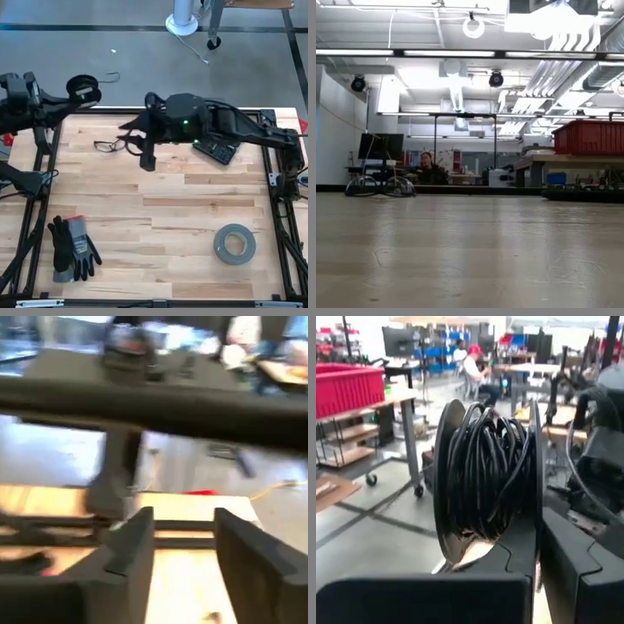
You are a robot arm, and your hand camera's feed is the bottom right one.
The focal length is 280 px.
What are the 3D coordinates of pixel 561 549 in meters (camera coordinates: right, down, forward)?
(0.024, 0.020, 0.069)

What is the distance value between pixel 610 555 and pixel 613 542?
0.603 ft

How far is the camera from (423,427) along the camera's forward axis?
461.2 centimetres

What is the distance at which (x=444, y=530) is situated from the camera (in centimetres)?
11.4

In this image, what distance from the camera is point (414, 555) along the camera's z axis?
2.047m

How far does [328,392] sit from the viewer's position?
1.490m

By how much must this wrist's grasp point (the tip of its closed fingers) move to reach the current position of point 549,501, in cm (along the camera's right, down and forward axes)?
(4.8, 1.0, 14.1)

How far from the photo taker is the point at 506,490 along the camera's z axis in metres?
0.109

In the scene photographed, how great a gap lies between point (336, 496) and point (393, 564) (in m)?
0.595

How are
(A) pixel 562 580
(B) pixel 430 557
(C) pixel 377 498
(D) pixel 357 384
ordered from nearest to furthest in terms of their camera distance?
1. (A) pixel 562 580
2. (D) pixel 357 384
3. (B) pixel 430 557
4. (C) pixel 377 498

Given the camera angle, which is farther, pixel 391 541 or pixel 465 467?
pixel 391 541

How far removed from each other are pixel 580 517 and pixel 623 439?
82 mm

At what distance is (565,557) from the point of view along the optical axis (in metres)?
0.065

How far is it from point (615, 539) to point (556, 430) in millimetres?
2087

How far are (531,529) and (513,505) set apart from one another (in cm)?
3.0

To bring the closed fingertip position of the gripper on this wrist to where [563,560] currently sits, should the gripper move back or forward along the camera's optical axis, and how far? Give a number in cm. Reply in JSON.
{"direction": "back", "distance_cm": 4.0}

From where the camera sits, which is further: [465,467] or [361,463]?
[361,463]

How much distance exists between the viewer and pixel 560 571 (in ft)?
0.228

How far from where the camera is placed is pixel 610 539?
8.66 inches

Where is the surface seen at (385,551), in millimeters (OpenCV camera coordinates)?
(-599, 586, 2096)

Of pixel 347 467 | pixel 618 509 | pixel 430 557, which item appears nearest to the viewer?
pixel 618 509

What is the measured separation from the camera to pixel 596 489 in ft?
0.801

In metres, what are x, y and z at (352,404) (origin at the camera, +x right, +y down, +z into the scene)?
(-0.644, -0.364, 1.642)

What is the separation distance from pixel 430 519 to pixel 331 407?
124.3 centimetres

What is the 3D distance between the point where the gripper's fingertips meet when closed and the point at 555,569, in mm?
34

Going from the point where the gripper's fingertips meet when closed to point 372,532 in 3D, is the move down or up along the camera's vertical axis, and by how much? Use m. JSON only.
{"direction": "down", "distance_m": 0.475}

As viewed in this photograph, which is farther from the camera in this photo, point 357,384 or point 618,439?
point 357,384
